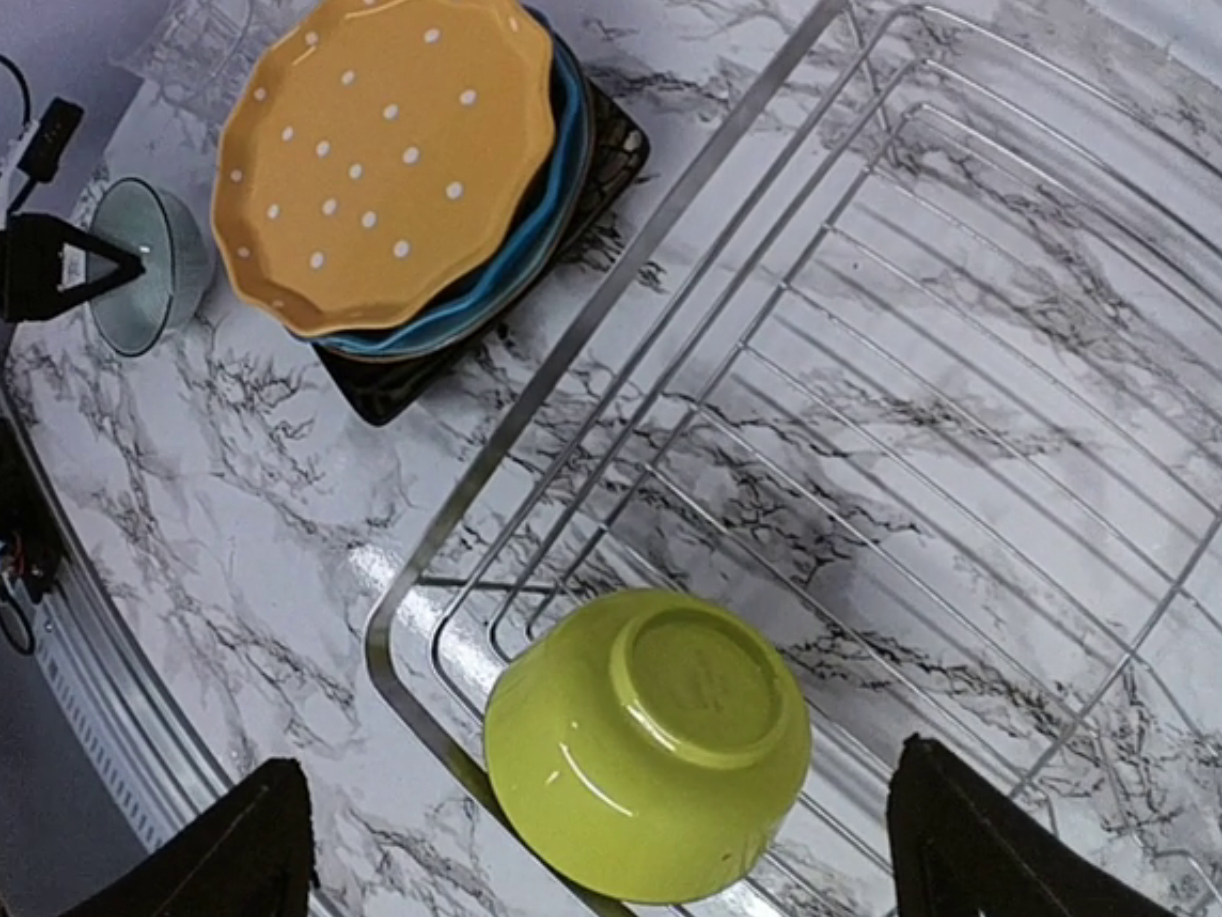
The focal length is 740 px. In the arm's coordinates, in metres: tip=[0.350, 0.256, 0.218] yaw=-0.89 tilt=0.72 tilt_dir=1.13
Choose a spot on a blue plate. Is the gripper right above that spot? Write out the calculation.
Blue plate: at (530, 244)
Going straight down, the gripper lands at: (756, 661)
Error right in the image ≈ -0.092 m
Error up in the image ≈ 0.166 m
Image right, in the arm's axes = (cos(yaw), sin(yaw)) = (cos(-0.89), sin(-0.89)) = (0.629, -0.777)
Image up, in the arm's axes = (-sin(yaw), cos(yaw)) = (0.777, 0.629)
Move = error right * image right + error up * image up = -0.092 * (0.629, -0.777) + 0.166 * (0.777, 0.629) = (0.071, 0.176) m
New position = tip + move = (0.350, 0.256) + (0.071, 0.176) = (0.421, 0.432) m
Distance to move = sqrt(0.071^2 + 0.176^2) = 0.190 m
Lined up (within 0.02 m)? 0.190 >= 0.02, so no
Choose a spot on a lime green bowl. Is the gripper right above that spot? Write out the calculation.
Lime green bowl: at (650, 740)
Going straight down, the gripper lands at: (756, 661)
Error right in the image ≈ -0.022 m
Error up in the image ≈ -0.017 m
Image right, in the arm's axes = (cos(yaw), sin(yaw)) = (cos(-0.89), sin(-0.89)) = (0.629, -0.777)
Image up, in the arm's axes = (-sin(yaw), cos(yaw)) = (0.777, 0.629)
Move = error right * image right + error up * image up = -0.022 * (0.629, -0.777) + (-0.017) * (0.777, 0.629) = (-0.027, 0.006) m
New position = tip + move = (0.350, 0.256) + (-0.027, 0.006) = (0.323, 0.262) m
Distance to move = sqrt((-0.027)^2 + 0.006^2) = 0.028 m
Lined up (within 0.02 m)? 0.028 >= 0.02, so no
